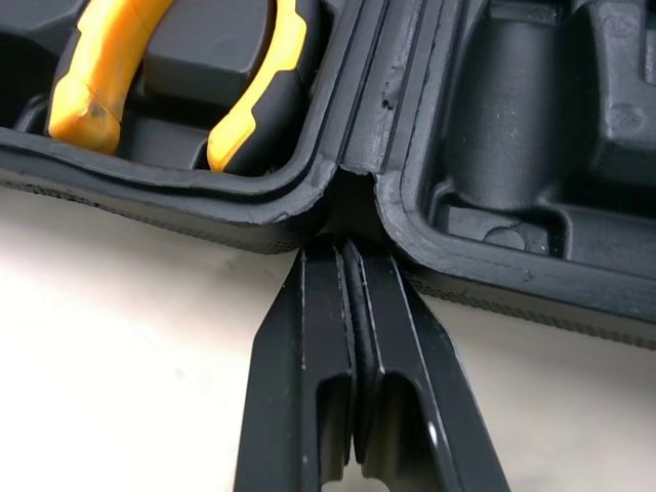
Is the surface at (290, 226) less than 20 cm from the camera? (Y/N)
Y.
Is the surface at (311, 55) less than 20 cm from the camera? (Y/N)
Y.
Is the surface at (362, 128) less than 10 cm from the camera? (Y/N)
Y.
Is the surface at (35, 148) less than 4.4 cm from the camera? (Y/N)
N.
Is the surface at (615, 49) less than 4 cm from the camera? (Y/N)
N.
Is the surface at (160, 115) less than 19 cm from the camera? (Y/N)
Y.
